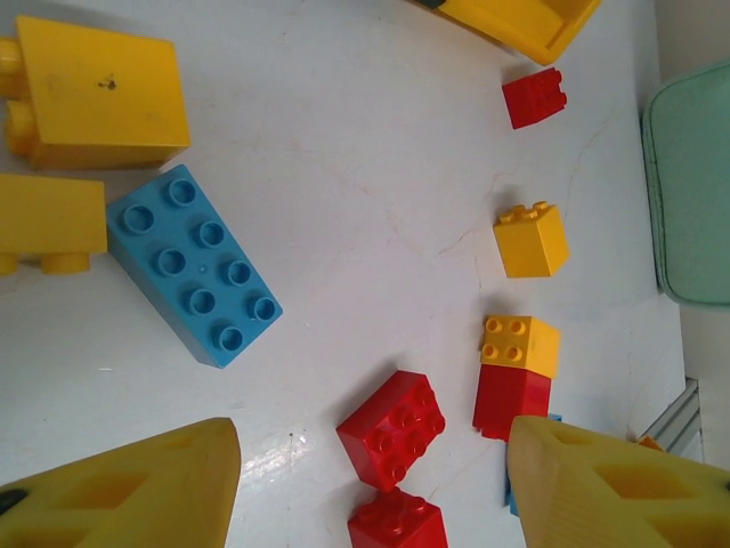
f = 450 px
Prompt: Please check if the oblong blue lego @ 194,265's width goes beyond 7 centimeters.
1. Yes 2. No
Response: 2

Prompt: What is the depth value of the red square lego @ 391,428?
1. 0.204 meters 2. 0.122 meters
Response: 1

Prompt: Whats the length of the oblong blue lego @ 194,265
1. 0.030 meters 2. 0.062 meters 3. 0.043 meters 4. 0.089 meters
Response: 2

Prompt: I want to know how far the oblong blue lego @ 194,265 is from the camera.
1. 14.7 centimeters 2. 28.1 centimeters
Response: 1

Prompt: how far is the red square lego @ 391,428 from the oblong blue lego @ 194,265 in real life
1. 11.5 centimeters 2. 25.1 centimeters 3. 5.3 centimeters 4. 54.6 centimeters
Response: 1

